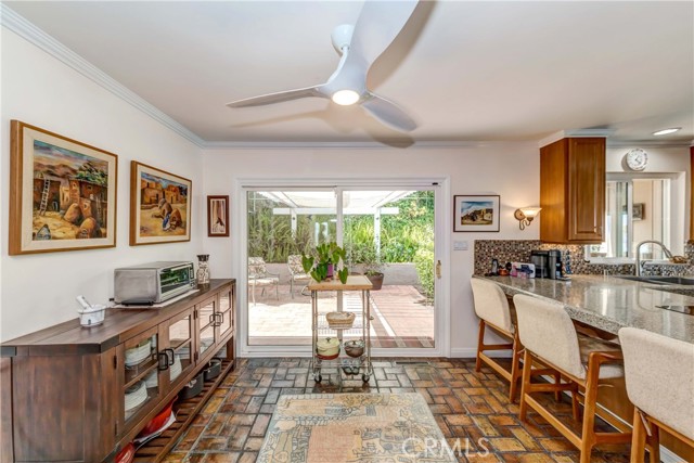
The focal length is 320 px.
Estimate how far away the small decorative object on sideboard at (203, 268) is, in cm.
286.3
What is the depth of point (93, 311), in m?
1.63
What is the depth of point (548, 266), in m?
3.10
